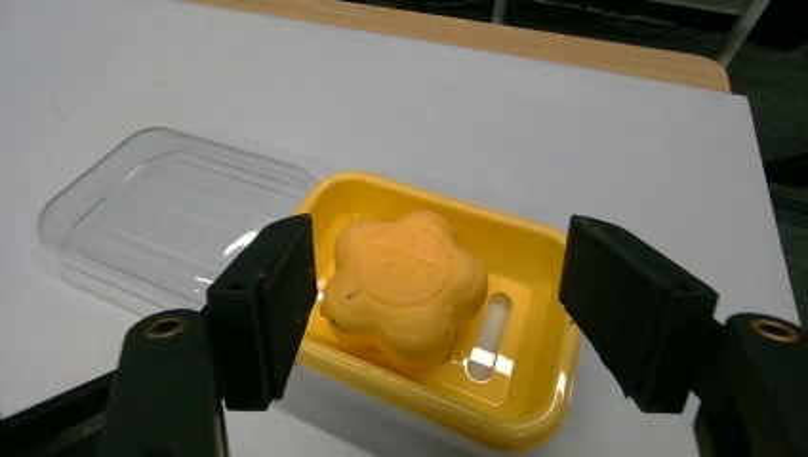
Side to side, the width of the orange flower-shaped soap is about 59 millimeters.
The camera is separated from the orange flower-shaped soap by 151 millimeters.
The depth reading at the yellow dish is 189 millimeters.
